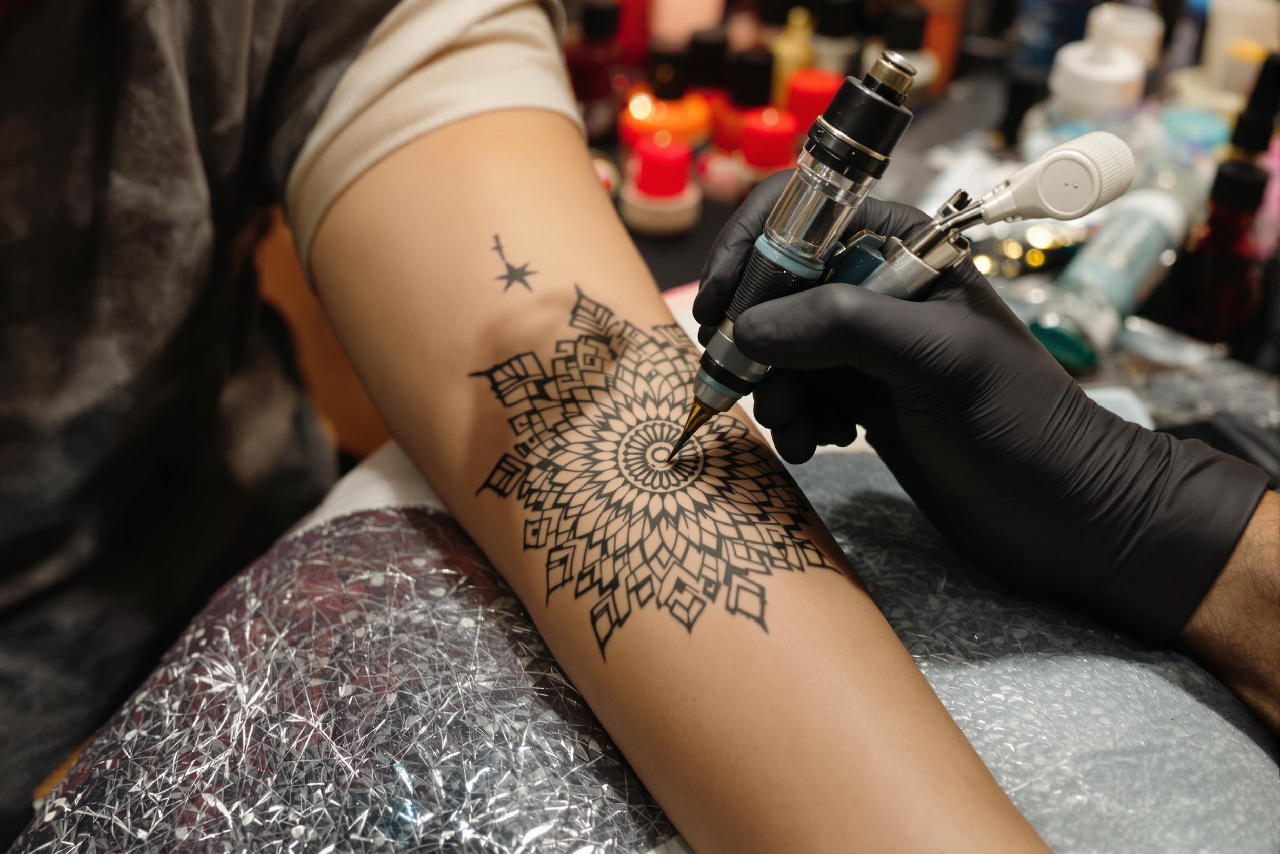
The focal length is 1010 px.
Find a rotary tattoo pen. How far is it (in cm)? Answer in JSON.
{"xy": [806, 220], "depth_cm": 26.7}
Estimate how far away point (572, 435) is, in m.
0.316
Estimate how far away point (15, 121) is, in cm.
32.2
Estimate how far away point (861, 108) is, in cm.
24.6
